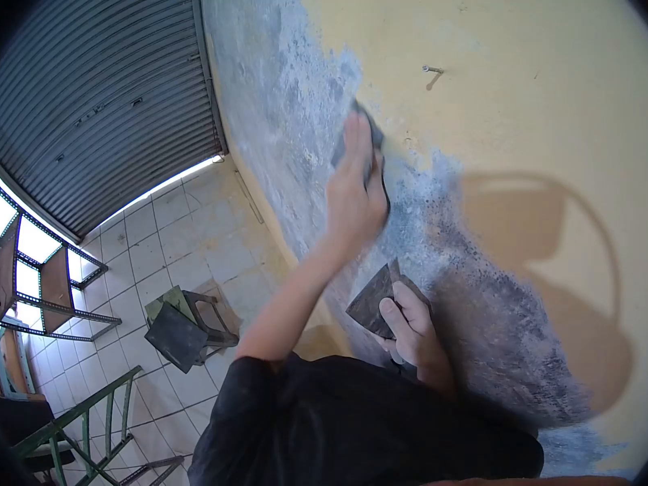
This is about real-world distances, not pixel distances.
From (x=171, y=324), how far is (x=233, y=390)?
89.8 cm

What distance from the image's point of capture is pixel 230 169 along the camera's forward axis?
71.98 inches

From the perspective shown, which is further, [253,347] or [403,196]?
[253,347]

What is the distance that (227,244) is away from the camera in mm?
1592

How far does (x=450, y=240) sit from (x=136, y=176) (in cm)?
201.9

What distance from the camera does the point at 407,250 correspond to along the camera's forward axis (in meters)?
0.32

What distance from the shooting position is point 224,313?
139.5 centimetres

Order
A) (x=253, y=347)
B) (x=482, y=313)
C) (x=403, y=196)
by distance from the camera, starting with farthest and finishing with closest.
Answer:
1. (x=253, y=347)
2. (x=403, y=196)
3. (x=482, y=313)

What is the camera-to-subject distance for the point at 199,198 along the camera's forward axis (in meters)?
1.71

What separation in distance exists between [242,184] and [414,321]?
1.74m

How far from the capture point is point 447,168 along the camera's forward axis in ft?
0.66

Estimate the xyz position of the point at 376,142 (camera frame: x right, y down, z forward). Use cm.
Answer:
(6.1, -11.8, 27.2)

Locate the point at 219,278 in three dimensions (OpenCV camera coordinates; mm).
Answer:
(-675, 230, 1500)

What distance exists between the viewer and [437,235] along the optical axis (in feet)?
0.85

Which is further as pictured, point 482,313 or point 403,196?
point 403,196

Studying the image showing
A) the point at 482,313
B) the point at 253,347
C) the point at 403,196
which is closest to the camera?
the point at 482,313

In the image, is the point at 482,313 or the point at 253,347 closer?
the point at 482,313

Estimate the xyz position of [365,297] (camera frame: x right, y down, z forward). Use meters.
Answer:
(0.045, 0.059, 0.265)

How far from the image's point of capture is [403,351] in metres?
0.28

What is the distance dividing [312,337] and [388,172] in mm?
1252

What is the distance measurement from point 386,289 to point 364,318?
0.04 meters

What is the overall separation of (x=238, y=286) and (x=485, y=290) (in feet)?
4.78

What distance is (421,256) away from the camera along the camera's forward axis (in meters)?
0.30
